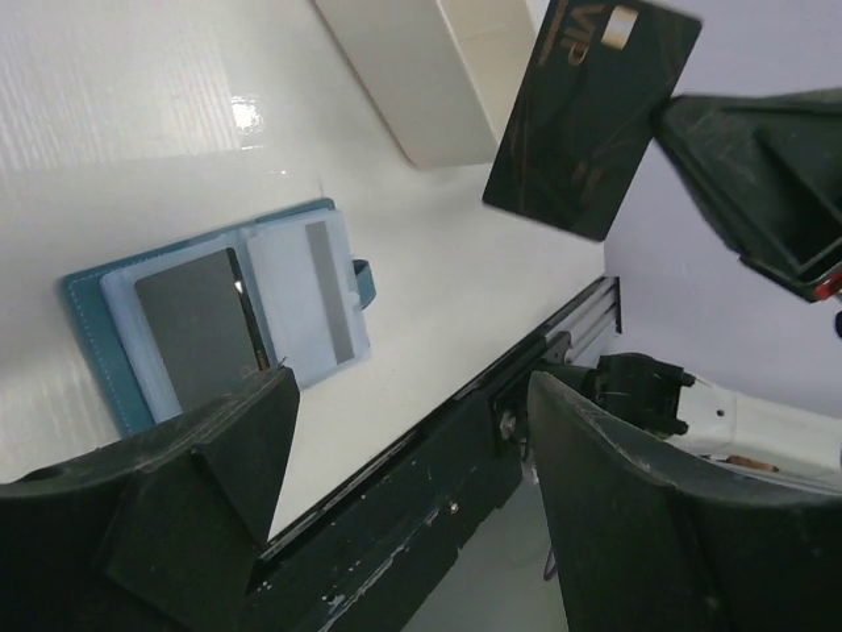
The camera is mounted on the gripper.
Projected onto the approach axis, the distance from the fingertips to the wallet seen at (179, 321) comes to 6.6 centimetres.
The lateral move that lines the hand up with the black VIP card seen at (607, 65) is 6.9 centimetres to the right.
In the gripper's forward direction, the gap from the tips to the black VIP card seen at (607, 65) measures 10.9 centimetres.
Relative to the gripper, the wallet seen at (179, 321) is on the left.
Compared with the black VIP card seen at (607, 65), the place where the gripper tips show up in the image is lower.
